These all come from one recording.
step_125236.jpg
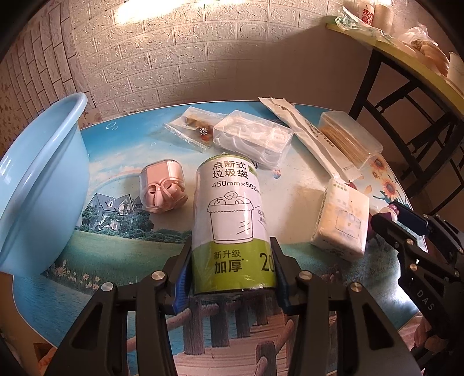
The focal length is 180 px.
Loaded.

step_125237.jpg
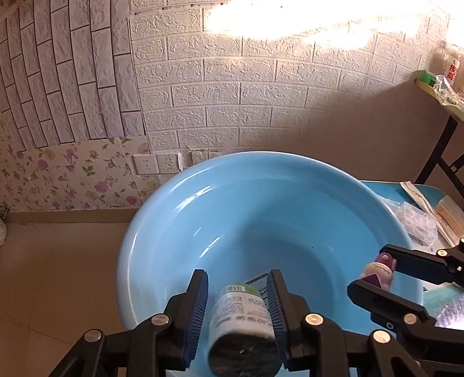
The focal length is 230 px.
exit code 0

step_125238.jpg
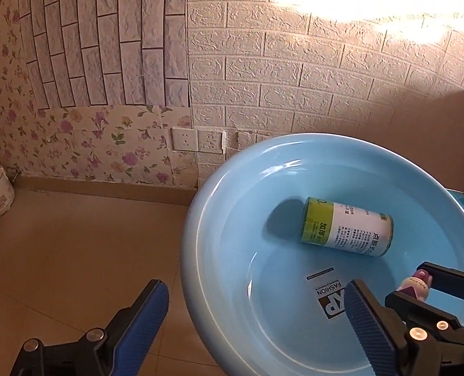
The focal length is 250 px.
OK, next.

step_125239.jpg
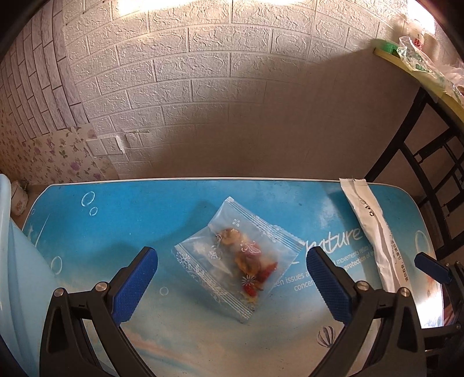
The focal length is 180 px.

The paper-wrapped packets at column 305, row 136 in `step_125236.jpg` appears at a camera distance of 0.20 metres.
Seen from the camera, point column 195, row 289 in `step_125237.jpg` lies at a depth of 0.10 metres.
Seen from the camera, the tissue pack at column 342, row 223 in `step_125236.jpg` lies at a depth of 0.12 metres.
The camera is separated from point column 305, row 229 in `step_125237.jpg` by 0.27 metres.
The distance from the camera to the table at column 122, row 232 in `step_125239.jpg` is 0.13 metres.
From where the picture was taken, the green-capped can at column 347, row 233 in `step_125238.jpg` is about 0.22 metres away.
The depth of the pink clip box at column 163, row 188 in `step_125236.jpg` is 0.13 metres.
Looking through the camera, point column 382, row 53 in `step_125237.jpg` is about 0.50 metres away.
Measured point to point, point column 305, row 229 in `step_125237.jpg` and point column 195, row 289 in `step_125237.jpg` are 0.20 metres apart.
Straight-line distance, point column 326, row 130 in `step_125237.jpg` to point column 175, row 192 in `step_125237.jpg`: 0.65 metres.
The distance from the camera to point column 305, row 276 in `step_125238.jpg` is 0.23 metres.
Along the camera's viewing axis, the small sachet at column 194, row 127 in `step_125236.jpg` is 0.20 metres out.
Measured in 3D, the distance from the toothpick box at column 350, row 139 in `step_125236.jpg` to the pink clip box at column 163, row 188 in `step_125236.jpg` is 0.22 metres.
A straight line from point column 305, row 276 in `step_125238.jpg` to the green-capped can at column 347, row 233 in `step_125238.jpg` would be 0.06 metres long.
